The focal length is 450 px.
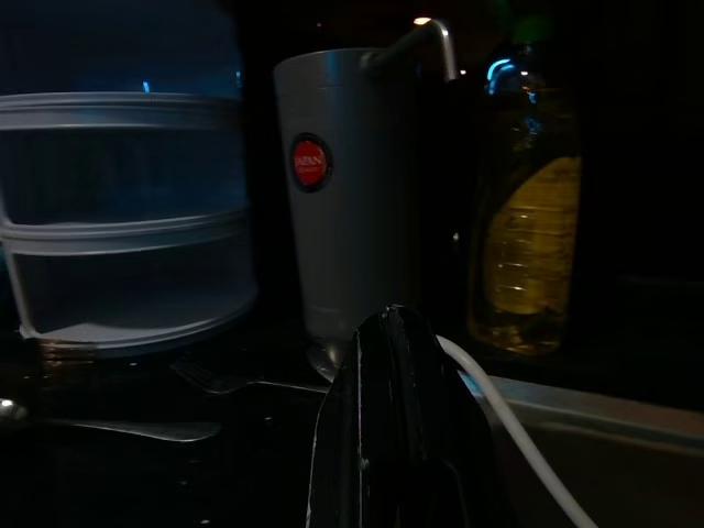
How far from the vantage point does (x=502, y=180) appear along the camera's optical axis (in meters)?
0.369

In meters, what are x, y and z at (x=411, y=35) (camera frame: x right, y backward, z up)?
(0.034, -0.258, 0.125)

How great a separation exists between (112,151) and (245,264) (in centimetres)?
18.8

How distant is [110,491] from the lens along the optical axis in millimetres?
228

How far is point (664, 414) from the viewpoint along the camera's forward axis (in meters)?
0.311

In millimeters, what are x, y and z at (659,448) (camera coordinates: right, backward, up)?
(207, -300, -132)

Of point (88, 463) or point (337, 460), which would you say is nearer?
point (337, 460)

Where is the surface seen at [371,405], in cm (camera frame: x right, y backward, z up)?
(0.3, -7.3, -2.5)

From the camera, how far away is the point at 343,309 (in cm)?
37.9

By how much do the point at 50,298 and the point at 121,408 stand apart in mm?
167

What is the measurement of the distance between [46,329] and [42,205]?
111 millimetres

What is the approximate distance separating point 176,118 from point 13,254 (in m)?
0.179

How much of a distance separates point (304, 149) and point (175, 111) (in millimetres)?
109

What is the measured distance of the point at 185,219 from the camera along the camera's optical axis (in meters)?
0.377

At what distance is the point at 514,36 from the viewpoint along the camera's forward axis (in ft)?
1.071

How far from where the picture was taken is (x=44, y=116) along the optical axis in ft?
1.090

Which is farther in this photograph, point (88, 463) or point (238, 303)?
point (238, 303)

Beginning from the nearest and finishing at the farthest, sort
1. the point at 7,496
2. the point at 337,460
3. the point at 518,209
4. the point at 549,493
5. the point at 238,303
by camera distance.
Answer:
the point at 337,460 → the point at 7,496 → the point at 549,493 → the point at 518,209 → the point at 238,303

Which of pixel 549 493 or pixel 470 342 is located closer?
pixel 549 493

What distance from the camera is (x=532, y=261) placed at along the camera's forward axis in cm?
36.5

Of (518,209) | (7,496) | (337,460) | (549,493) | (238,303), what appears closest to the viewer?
(337,460)

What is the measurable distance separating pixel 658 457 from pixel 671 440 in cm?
1.4

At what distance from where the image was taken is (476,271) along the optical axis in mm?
392
